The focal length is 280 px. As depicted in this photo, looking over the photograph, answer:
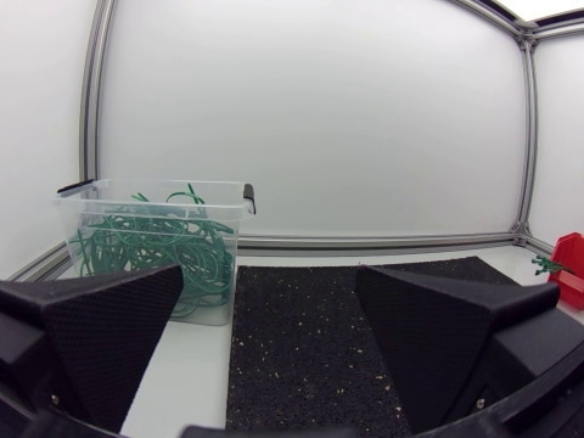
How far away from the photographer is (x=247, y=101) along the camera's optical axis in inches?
22.28

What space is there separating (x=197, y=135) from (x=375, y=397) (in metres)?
0.584

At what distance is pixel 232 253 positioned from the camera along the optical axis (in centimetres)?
31.9

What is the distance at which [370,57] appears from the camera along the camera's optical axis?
1.874ft

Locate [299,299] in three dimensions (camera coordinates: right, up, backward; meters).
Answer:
(0.014, -0.128, -0.422)

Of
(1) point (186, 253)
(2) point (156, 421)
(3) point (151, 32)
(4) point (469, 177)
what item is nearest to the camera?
(2) point (156, 421)

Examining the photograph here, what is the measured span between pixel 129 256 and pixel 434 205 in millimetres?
733

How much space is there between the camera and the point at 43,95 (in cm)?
31.8

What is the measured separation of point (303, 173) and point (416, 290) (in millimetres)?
574

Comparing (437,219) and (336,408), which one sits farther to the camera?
(437,219)

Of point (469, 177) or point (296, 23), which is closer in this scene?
point (296, 23)

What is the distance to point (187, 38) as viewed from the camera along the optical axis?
499mm

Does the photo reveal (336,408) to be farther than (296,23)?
No

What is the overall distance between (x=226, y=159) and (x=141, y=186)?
0.711 ft

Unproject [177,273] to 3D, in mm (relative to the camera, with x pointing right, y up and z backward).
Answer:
(-43, -21, -97)

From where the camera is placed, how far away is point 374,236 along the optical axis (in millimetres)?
689

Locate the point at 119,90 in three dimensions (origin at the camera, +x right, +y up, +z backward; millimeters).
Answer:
(-404, 300, -507)

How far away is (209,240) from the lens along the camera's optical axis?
12.08 inches

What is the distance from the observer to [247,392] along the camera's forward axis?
236 mm

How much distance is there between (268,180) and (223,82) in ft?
0.817

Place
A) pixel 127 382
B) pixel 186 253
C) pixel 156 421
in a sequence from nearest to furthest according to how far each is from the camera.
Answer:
pixel 127 382 < pixel 156 421 < pixel 186 253

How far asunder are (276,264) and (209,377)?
0.334 metres

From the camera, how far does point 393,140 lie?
0.638 m
